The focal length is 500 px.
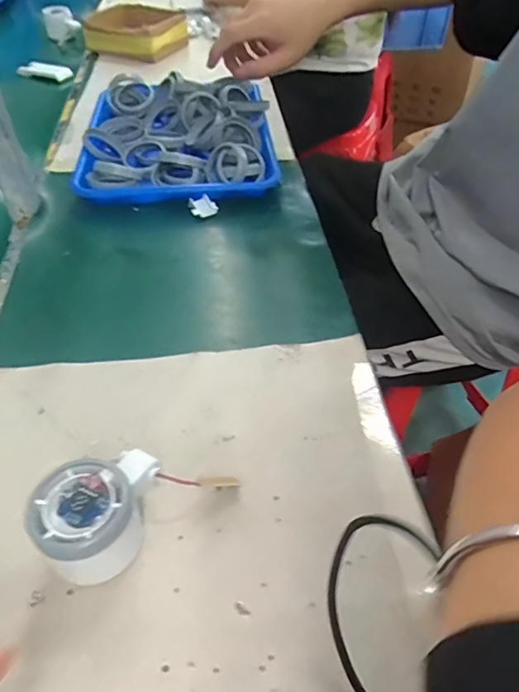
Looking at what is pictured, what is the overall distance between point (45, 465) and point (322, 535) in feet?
0.666

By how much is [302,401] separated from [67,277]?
30.1 centimetres

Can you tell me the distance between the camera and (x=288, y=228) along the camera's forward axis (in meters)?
0.605

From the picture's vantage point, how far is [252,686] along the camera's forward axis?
26.7 centimetres

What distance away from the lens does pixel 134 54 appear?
102.1cm

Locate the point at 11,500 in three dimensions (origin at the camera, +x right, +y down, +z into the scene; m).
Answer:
(-0.170, 0.106, 0.346)

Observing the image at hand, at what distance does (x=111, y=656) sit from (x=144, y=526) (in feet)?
0.247

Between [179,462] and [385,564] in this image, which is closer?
[385,564]

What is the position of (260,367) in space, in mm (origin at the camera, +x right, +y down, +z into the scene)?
(1, 19, 427)

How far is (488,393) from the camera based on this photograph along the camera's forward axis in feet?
3.871

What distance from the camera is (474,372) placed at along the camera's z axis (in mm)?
748

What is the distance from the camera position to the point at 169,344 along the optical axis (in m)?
0.560

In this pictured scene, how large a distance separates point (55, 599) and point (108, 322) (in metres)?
0.303

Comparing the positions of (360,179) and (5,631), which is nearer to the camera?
(5,631)

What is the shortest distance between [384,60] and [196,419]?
6.862 feet

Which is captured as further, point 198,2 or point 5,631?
point 198,2

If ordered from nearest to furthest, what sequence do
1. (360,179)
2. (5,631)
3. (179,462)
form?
1. (5,631)
2. (179,462)
3. (360,179)

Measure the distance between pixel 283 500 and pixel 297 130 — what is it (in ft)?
4.079

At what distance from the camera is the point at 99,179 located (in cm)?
61.1

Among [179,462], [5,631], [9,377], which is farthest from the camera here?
[9,377]

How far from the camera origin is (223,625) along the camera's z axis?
0.289 metres

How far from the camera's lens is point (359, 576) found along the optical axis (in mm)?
305

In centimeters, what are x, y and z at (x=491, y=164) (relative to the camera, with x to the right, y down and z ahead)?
(32.4, -25.4, 70.4)
